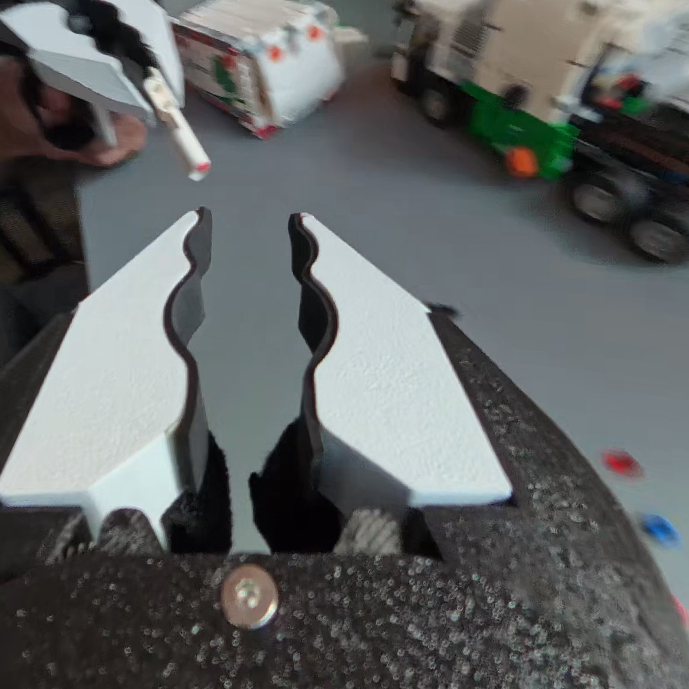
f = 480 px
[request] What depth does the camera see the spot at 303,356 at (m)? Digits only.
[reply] 0.232
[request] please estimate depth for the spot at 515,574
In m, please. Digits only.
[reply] 0.064
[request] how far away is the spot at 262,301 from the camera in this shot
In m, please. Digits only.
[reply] 0.246
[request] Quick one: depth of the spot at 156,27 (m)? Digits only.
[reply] 0.176
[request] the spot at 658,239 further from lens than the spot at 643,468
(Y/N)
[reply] Y
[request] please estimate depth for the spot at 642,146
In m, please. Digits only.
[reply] 0.257
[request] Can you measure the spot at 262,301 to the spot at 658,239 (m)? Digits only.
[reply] 0.191
